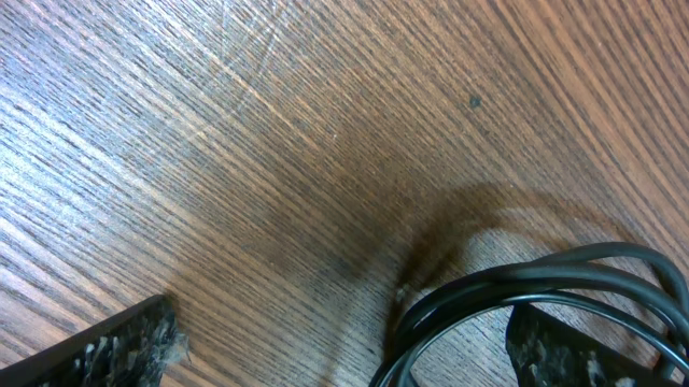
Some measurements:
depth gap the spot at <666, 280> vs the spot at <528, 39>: 2.3 cm.
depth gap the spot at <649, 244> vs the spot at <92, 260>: 2.1 cm.
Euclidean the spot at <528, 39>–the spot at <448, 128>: 3.1 cm.
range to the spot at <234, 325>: 10.2 cm.
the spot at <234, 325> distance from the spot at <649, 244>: 13.5 cm.
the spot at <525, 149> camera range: 9.9 cm.
